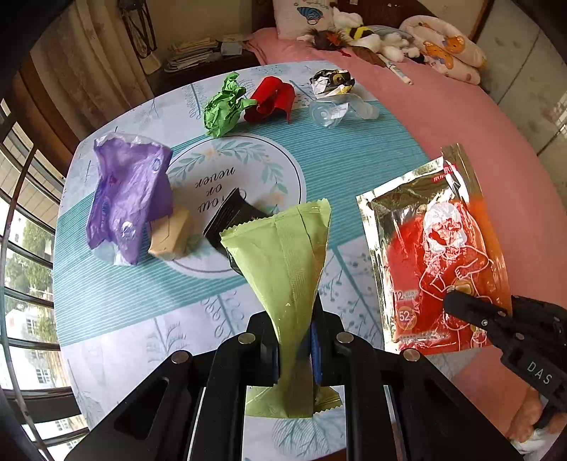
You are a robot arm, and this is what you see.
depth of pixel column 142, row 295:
20 centimeters
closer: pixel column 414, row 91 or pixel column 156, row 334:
Pixel column 156, row 334
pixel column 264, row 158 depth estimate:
26 centimeters
